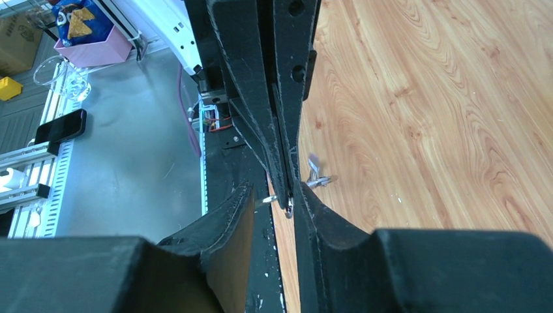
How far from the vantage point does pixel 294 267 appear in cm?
44.8

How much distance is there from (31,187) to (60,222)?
0.11m

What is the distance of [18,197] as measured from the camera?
2.030 ft

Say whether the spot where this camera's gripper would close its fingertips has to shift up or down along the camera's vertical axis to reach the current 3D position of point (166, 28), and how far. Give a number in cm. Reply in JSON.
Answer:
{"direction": "up", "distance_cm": 21.3}

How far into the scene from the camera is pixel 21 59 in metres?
2.23

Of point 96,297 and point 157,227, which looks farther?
point 157,227

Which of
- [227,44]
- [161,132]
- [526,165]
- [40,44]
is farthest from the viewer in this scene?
[40,44]

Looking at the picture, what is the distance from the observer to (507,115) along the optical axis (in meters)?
0.46

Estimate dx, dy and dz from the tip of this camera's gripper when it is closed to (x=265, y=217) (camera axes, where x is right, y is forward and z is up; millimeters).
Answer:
(-9, 342, -92)

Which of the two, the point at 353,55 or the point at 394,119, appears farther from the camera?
the point at 353,55

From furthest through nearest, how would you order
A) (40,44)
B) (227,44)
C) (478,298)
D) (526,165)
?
(40,44) → (526,165) → (227,44) → (478,298)

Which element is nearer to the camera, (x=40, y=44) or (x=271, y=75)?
(x=271, y=75)

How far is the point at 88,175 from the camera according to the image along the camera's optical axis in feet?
2.07

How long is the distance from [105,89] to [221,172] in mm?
448

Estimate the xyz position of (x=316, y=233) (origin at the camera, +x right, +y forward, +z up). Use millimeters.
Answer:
(12, 80, -23)

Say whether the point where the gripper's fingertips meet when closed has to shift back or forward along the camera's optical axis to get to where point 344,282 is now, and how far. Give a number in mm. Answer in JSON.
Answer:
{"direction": "back", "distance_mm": 97}

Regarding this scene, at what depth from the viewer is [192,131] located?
60.7 cm

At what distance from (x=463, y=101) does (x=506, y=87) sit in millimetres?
74

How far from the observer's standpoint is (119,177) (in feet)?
1.99

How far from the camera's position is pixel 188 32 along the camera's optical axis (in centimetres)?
44.0

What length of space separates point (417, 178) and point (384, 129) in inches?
4.15

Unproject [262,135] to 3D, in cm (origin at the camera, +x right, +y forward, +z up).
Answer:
(-0.6, 15.9, 1.1)

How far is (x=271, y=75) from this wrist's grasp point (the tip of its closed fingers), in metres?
0.06

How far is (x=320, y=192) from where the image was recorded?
0.49 m

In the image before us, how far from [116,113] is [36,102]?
1.97 metres

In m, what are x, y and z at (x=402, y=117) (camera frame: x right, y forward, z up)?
(0.234, 0.508, 0.068)

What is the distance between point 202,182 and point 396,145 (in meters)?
0.37
